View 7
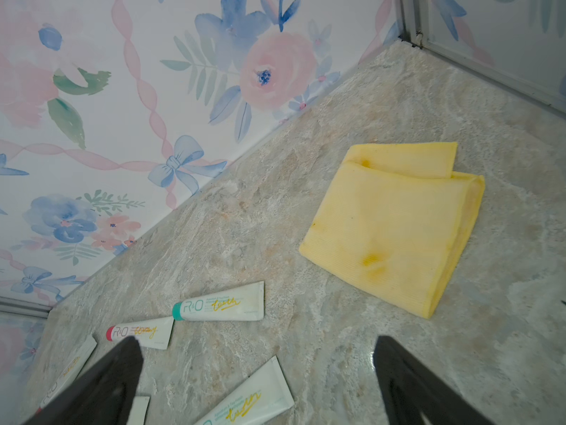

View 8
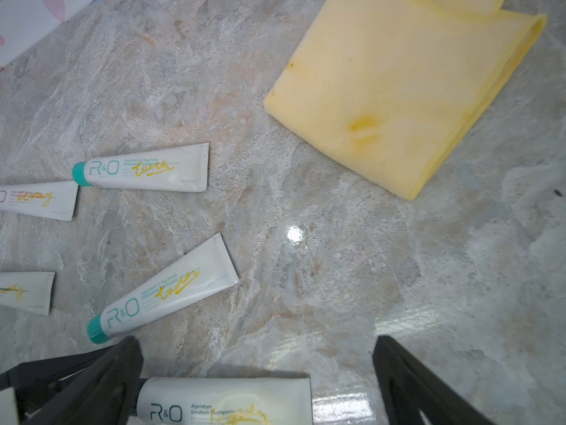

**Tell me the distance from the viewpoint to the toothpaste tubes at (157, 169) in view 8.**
The distance between the lens and the toothpaste tubes at (157, 169) in view 8 is 24.8 cm.

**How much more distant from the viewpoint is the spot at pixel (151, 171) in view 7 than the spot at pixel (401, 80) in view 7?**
Compared with the spot at pixel (401, 80) in view 7, the spot at pixel (151, 171) in view 7 is farther from the lens by 9.8 cm.

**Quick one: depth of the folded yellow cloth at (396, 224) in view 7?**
The distance between the camera and the folded yellow cloth at (396, 224) in view 7 comes out to 28.0 cm.

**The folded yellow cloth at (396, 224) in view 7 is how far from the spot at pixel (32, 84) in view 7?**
distance from the spot at pixel (32, 84) in view 7 to the folded yellow cloth at (396, 224) in view 7 is roughly 57.2 cm

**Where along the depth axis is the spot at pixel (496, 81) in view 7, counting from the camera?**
The camera sees the spot at pixel (496, 81) in view 7 at a depth of 36.8 cm.

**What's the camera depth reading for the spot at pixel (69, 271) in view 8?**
Looking through the camera, the spot at pixel (69, 271) in view 8 is about 27.5 cm away.

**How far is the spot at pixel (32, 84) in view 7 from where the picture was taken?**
The camera is separated from the spot at pixel (32, 84) in view 7 by 34.9 cm.

